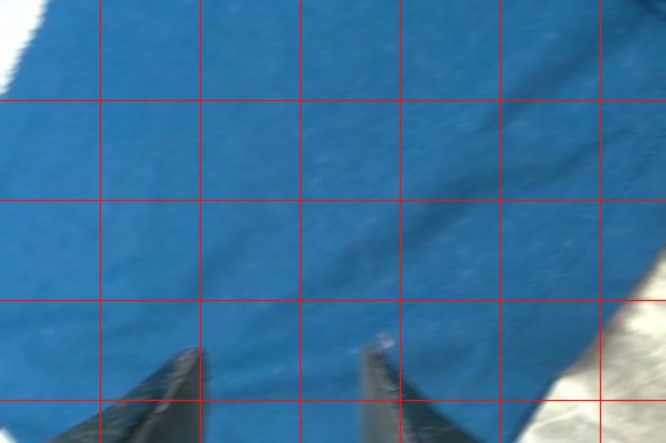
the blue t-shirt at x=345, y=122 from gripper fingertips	5 in
